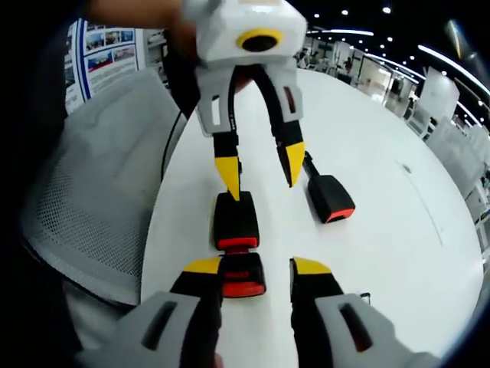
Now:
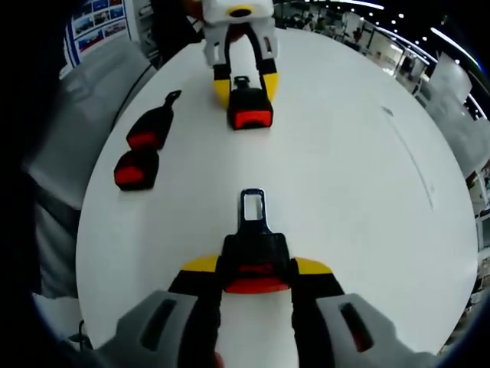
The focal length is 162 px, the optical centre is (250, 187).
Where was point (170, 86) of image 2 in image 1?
hidden
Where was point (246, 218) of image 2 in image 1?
hidden
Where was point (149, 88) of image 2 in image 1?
[190, 146]
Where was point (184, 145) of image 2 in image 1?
[281, 242]
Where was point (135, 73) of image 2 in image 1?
[166, 121]
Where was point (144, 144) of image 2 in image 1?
[242, 246]
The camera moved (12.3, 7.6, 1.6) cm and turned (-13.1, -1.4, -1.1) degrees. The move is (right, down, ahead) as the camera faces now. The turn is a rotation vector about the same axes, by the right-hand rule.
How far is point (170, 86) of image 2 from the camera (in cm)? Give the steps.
In image 1: hidden, so can't triangulate
Depth by eye ~ 26.9 cm
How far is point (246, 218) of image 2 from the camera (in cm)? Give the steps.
In image 1: hidden, so can't triangulate
Depth by eye ~ 14.4 cm
